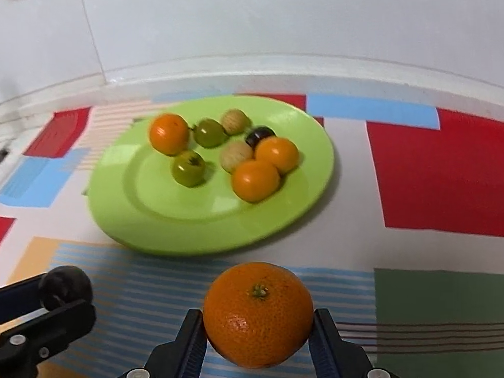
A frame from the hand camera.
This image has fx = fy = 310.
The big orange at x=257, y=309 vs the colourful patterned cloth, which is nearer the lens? big orange
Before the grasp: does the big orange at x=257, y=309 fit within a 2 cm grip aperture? no
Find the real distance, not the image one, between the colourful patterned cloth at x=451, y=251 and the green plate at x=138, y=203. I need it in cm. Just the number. 25.0
